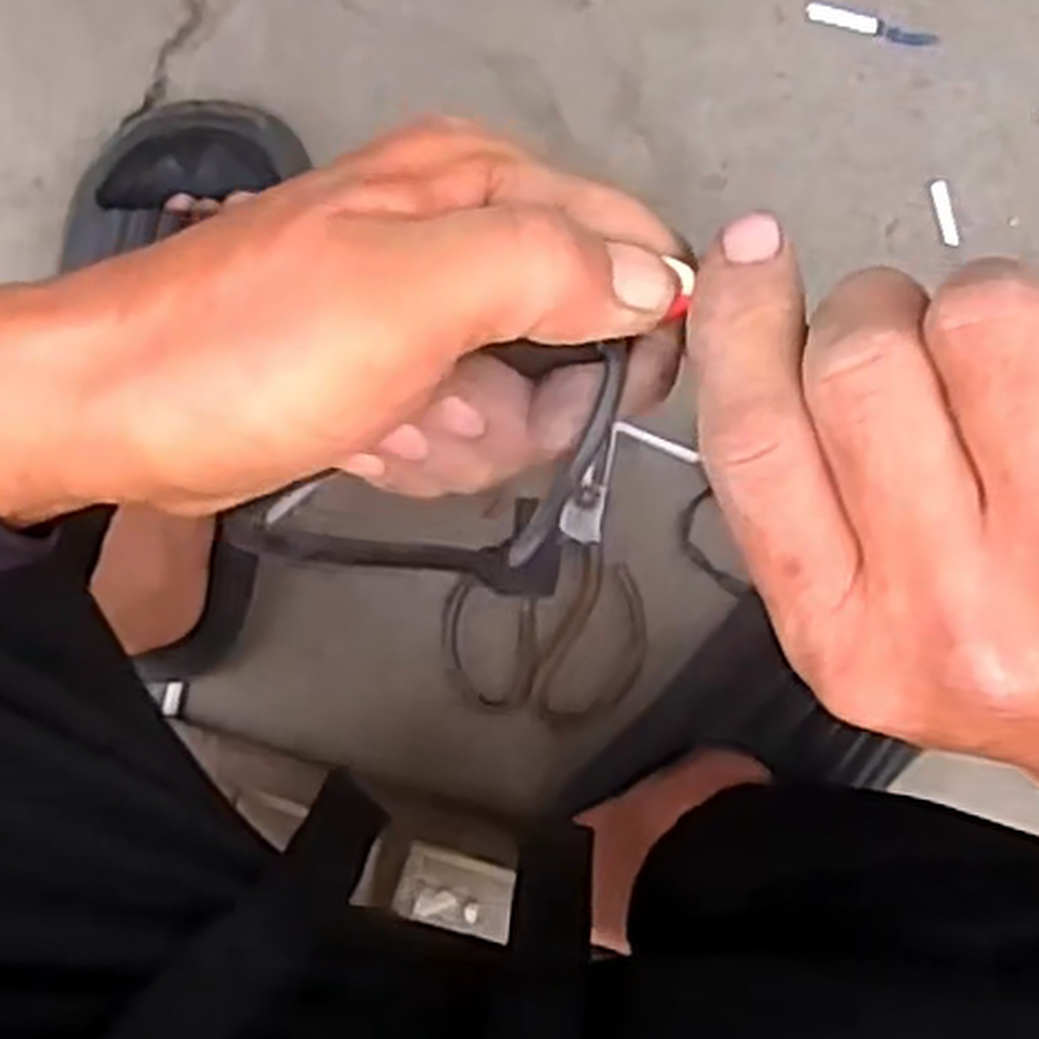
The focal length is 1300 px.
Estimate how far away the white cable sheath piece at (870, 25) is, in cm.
71.0
